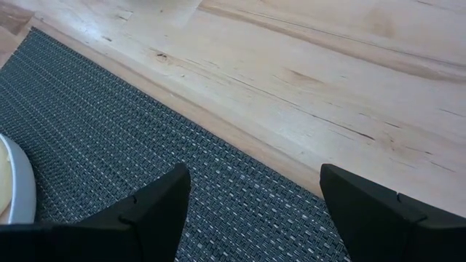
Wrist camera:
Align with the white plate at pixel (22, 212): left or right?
Left.
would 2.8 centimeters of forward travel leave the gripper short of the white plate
Yep.
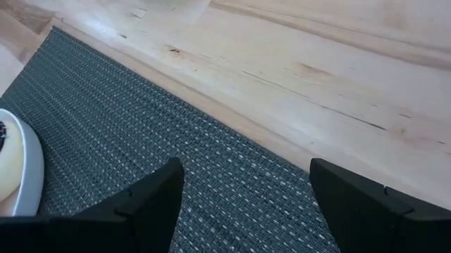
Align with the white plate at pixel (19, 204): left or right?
Left.
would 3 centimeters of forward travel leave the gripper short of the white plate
Yep.
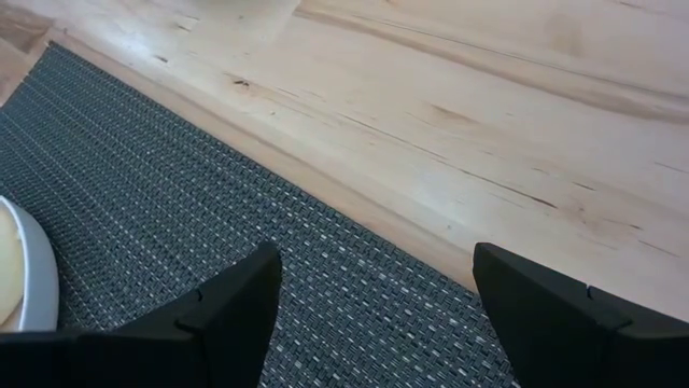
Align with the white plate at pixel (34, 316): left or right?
Left.
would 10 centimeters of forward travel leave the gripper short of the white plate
Nope.
